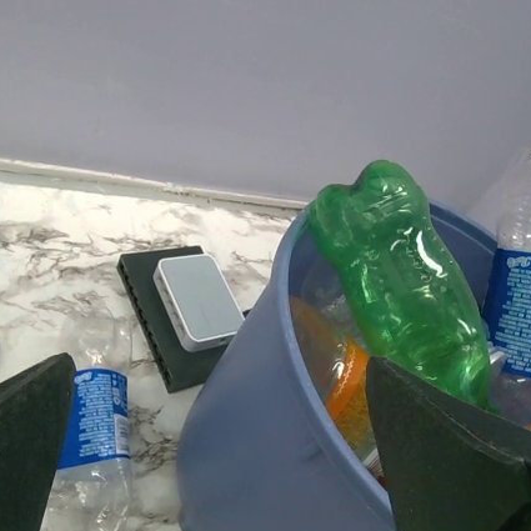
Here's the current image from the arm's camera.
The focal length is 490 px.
Operator: Which way — left or right — should the gripper slide to avoid the bin at (282, 505)?
Robot: left
Operator: Quick question: if the gripper goes left, does it move toward the green bottle at (410, 300)?
Robot: nope
Operator: The direction from the bin at (282, 505) to the green bottle at (410, 300) in the image: down or up?
Robot: up
